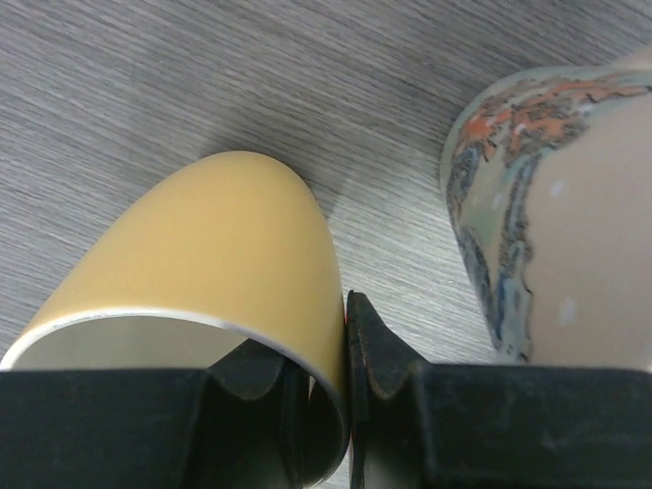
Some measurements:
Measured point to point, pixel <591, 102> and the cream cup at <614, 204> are 4.1 cm apart.
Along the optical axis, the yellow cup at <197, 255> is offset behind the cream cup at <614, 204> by 3.2 cm.
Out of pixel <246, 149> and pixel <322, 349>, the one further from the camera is pixel <246, 149>.
